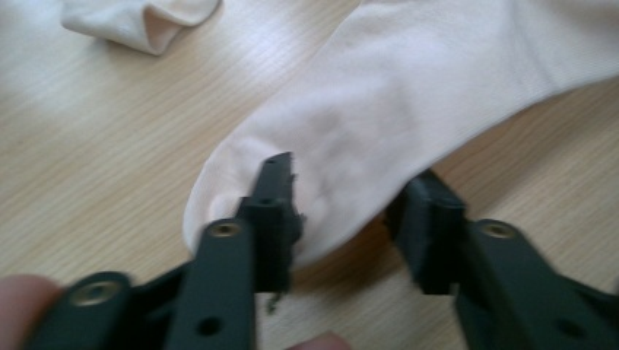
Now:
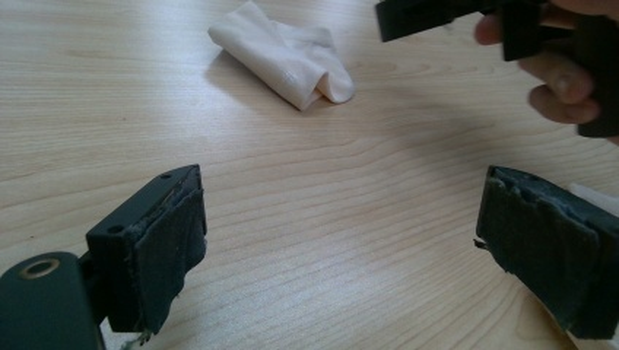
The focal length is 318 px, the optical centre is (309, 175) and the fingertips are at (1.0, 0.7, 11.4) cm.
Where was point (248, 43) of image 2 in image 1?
[87, 17]
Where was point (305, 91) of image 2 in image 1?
[141, 36]
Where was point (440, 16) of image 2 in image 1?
out of view
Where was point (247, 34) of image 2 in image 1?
[86, 10]
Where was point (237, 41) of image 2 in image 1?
[80, 22]
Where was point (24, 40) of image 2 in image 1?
out of view
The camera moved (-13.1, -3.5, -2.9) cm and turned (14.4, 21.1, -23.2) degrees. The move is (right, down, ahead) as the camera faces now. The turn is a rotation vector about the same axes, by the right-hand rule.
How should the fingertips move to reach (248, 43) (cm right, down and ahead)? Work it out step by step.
Match in image 1: (87, 17)
Lens distortion: small
With the camera's turn undone = (87, 17) rotated by (-14.4, -21.1, 23.2) degrees = (0, -40)
Shift in x = 0 - 248 = -248 px
Pixels from centre = 0 - 309 = -309 px
Depth = (focal length * move right - pixels from centre * move ahead) / shift = (318 * (-13.1) - (-309) * (-2.9)) / (-248) = (-4165.8 - 896.1) / (-248) = -5061.9 / (-248) = 20.4 cm
Right of the camera = (x - centre x) * depth / focal length = (248 - 309) * 20.4 / 318 = -3.9 cm
Down from the camera = (y - centre y) * depth / focal length = (43 - 175) * 20.4 / 318 = -8.5 cm
Offset = (right, down, depth) - fingertips = (-3.9, -8.5, 20.4) - (1.0, 0.7, 11.4) = (-4.9, -9.2, 9.0) cm
Between the fingers? no
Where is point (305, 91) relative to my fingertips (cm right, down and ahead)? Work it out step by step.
Match in image 1: (141, 36)
Lens distortion: small
With the camera's turn undone = (141, 36) rotated by (-14.4, -21.1, 23.2) degrees = (56, 13)
Shift in x = 56 - 305 = -249 px
Pixels from centre = 56 - 309 = -253 px
Depth = (focal length * move right - pixels from centre * move ahead) / shift = (318 * (-13.1) - (-253) * (-2.9)) / (-249) = (-4165.8 - 733.7) / (-249) = -4899.5 / (-249) = 19.7 cm
Right of the camera = (x - centre x) * depth / focal length = (305 - 309) * 19.7 / 318 = -0.2 cm
Down from the camera = (y - centre y) * depth / focal length = (91 - 175) * 19.7 / 318 = -5.2 cm
Offset = (right, down, depth) - fingertips = (-0.2, -5.2, 19.7) - (1.0, 0.7, 11.4) = (-1.2, -5.9, 8.3) cm
Between the fingers? no
